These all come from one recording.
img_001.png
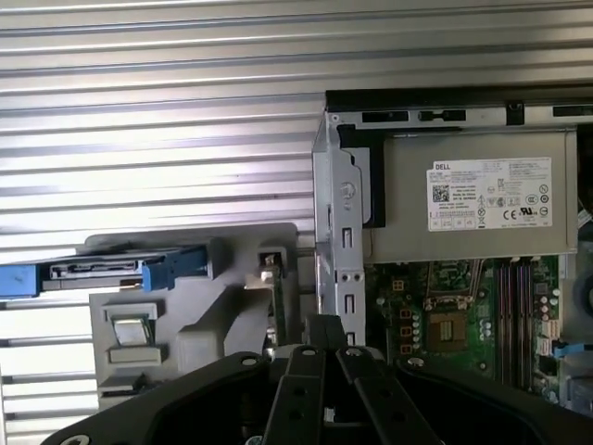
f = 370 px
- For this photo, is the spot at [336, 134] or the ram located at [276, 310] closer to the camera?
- The spot at [336, 134].
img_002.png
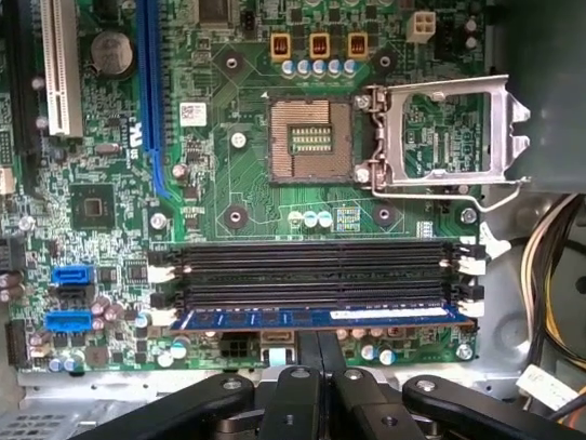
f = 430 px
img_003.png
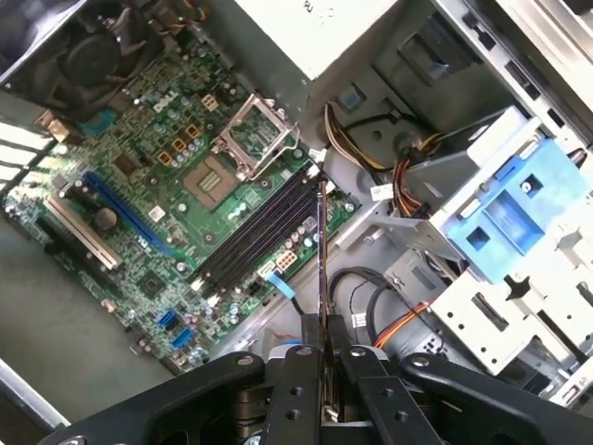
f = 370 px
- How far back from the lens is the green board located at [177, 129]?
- 0.349 metres.
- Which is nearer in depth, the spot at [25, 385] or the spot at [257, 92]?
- The spot at [25, 385].
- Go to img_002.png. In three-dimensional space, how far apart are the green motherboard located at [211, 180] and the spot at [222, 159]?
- 0.012 metres.
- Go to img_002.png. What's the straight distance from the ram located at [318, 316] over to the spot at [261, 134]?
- 0.093 metres.
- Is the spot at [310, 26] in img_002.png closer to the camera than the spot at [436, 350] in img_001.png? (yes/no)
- Yes.
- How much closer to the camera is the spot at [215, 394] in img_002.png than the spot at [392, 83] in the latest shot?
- 0.255 metres.
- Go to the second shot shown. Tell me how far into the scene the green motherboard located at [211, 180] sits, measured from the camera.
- 0.215 metres.
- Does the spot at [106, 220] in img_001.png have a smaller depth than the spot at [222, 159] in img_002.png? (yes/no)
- No.
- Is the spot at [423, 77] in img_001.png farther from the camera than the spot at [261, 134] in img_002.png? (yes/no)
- Yes.
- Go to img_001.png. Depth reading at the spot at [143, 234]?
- 0.376 metres.
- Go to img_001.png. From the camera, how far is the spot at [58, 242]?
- 0.379 metres.
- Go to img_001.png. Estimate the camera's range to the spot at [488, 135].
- 0.221 metres.
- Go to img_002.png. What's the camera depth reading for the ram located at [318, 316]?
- 0.202 metres.
